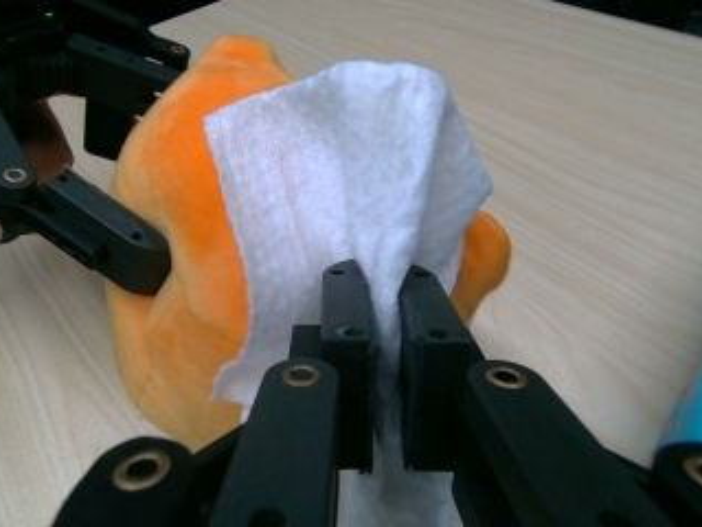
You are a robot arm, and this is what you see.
Give the depth of the plush toy at (200,290) relative to the camera.
a: 54 millimeters
b: 101 millimeters
Answer:
b: 101 millimeters
Is the wipe at (345,198) more than 50 millimeters from where the picture was taken?
a: Yes
b: No
Answer:
a: Yes
From this vantage point, how far off is point (378,88)?
a: 19 millimeters
b: 59 millimeters
c: 34 millimeters
d: 102 millimeters
Answer:
d: 102 millimeters
What distance is there between the plush toy at (200,290) and the wipe at (345,198)?
a: 38 millimeters
b: 17 millimeters
Answer:
a: 38 millimeters
